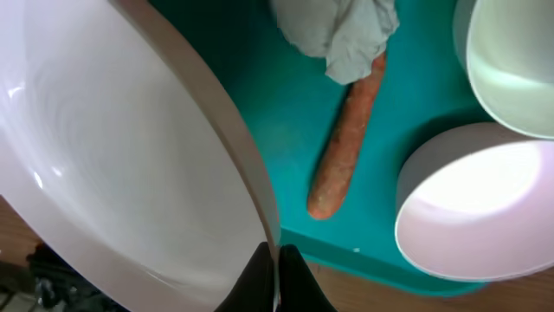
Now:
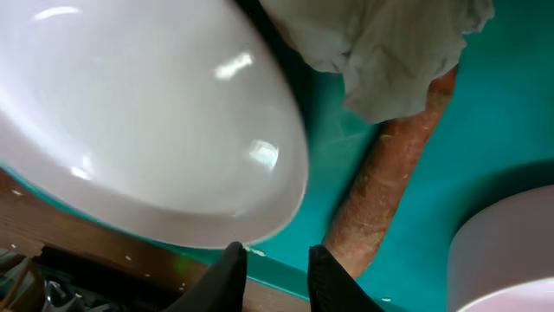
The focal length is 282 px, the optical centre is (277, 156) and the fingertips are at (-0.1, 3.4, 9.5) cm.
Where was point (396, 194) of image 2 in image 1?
[358, 139]
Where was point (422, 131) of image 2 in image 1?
[370, 93]
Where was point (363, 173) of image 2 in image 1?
[337, 127]
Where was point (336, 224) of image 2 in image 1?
[319, 171]
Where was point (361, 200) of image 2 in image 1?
[337, 146]
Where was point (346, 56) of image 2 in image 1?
[326, 46]
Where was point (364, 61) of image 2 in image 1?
[337, 47]
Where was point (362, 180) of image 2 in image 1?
[336, 132]
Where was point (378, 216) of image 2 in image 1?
[348, 156]
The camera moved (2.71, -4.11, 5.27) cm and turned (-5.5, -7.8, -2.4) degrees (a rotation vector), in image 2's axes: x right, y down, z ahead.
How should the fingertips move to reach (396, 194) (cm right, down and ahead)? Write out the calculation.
Match in image 1: (358, 139)
Lens distortion: small
Without the rotation = (358, 139) rotated by (5.5, 7.8, 2.4) degrees = (404, 114)
Shift in y = 114 - 194 = -80 px
Pixels from centre = 114 - 156 = -42 px
Depth = (focal length · move down - pixels from centre · move ahead) / shift = (282 · (-4.11) - (-42) · 5.27) / (-80) = (-1159.02 - (-221.34)) / (-80) = -937.68 / (-80) = 11.7 cm
Right of the camera = (x - centre x) · depth / focal length = (396 - 277) · 11.7 / 282 = 4.9 cm
Down from the camera = (y - centre y) · depth / focal length = (194 - 156) · 11.7 / 282 = 1.6 cm
Offset = (right, down, depth) - fingertips = (4.9, 1.6, 11.7) - (-0.1, 3.4, 9.5) = (5.0, -1.8, 2.2) cm
Between the fingers? no
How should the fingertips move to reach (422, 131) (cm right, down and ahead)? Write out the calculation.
Match in image 1: (370, 93)
Lens distortion: small
Without the rotation = (370, 93) rotated by (5.5, 7.8, 2.4) degrees = (422, 64)
Shift in y = 64 - 131 = -67 px
Pixels from centre = 64 - 156 = -92 px
Depth = (focal length · move down - pixels from centre · move ahead) / shift = (282 · (-4.11) - (-92) · 5.27) / (-67) = (-1159.02 - (-484.84)) / (-67) = -674.18 / (-67) = 10.1 cm
Right of the camera = (x - centre x) · depth / focal length = (422 - 277) · 10.1 / 282 = 5.2 cm
Down from the camera = (y - centre y) · depth / focal length = (131 - 156) · 10.1 / 282 = -0.9 cm
Offset = (right, down, depth) - fingertips = (5.2, -0.9, 10.1) - (-0.1, 3.4, 9.5) = (5.3, -4.3, 0.6) cm
Between the fingers? no
